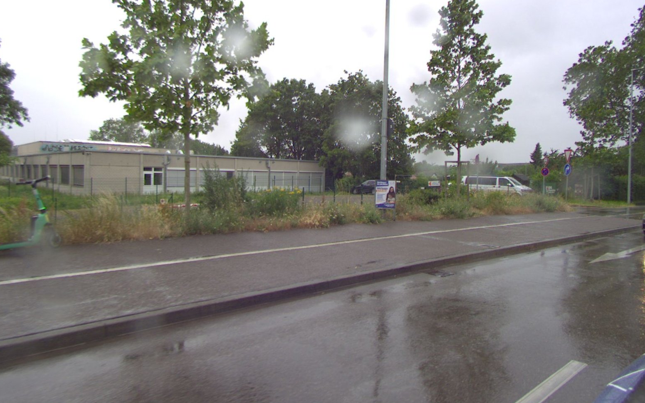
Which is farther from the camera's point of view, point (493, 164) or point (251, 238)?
point (493, 164)

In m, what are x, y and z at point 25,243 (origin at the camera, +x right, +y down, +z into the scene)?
(-4.73, 0.65, 6.28)

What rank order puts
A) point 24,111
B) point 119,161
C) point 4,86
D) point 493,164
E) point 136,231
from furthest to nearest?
point 493,164 → point 119,161 → point 24,111 → point 4,86 → point 136,231

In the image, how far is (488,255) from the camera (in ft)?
29.1

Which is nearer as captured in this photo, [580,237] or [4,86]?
[580,237]

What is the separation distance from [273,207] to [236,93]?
3.19 m

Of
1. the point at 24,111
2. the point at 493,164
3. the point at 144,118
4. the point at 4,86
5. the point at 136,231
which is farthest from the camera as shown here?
the point at 493,164

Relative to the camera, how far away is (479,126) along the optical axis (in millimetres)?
16695

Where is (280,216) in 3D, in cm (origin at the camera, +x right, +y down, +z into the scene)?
(-110, 37, 1074)

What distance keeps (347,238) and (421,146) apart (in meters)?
10.4

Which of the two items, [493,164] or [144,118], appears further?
[493,164]

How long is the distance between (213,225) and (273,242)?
1.73 metres

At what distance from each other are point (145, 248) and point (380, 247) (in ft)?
15.0

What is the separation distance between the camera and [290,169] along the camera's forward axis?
51408 mm

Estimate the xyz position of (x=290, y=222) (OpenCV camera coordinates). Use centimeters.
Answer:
(-82, 52, 1056)

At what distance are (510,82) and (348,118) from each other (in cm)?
3705

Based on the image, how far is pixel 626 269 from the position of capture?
316 inches

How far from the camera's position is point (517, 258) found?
8824mm

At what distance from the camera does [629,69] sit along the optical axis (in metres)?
39.3

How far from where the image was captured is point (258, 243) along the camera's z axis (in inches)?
326

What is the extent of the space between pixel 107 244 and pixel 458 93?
52.4 ft

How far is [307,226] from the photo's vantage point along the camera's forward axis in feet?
35.5

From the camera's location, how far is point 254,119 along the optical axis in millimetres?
63903
